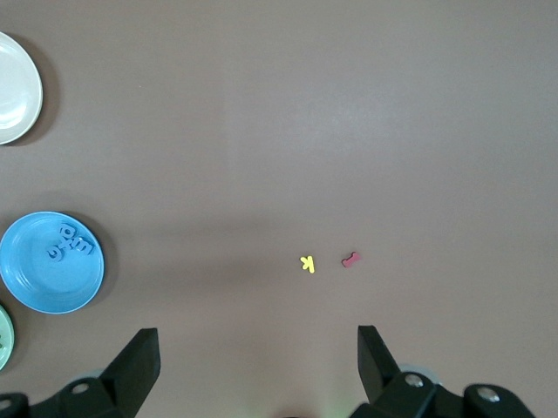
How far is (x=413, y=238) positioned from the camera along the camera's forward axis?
63.4 cm

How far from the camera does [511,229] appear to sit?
62.8 cm

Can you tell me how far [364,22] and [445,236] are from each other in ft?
1.356

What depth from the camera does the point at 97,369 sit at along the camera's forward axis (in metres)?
0.682

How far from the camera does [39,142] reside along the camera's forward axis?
24.51 inches

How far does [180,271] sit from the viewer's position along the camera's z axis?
2.138 feet

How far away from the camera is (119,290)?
0.660 meters

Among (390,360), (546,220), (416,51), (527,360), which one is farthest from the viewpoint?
(527,360)

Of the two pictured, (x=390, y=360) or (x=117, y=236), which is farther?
(x=117, y=236)

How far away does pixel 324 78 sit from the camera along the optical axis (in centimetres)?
59.6

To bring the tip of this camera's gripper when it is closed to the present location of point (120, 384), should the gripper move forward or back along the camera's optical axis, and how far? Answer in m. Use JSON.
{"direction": "back", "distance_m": 0.049}

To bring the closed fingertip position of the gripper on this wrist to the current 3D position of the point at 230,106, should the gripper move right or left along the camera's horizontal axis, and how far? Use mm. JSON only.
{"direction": "left", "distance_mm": 80}

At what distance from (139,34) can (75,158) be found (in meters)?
0.255

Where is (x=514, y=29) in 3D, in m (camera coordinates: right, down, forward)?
(0.404, -0.314, 0.578)

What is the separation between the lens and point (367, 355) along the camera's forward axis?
132 mm

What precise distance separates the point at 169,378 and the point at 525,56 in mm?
903

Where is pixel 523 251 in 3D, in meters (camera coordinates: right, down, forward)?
(0.460, 0.078, 0.633)

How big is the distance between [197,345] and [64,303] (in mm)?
271

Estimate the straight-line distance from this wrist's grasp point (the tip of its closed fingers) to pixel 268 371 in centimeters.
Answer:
57.9

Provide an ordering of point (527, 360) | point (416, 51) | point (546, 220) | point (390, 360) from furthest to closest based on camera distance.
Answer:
point (527, 360) > point (546, 220) > point (416, 51) > point (390, 360)

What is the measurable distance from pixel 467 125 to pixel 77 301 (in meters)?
0.802

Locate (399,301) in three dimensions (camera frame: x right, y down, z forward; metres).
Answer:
(0.230, 0.177, 0.652)

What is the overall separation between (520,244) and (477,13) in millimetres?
423

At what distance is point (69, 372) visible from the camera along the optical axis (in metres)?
0.687

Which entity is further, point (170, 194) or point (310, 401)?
point (310, 401)

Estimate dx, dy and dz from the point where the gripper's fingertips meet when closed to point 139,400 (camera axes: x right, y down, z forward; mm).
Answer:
(-44, 13, -35)

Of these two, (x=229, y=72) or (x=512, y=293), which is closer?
(x=229, y=72)
